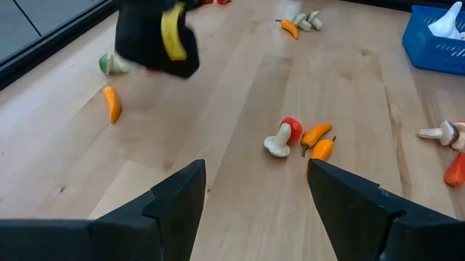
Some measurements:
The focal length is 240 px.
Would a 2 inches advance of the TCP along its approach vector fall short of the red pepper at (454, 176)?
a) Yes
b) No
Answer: a
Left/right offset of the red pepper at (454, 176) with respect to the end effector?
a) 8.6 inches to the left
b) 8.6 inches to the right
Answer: b
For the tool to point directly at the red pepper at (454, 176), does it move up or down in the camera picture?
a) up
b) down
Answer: b
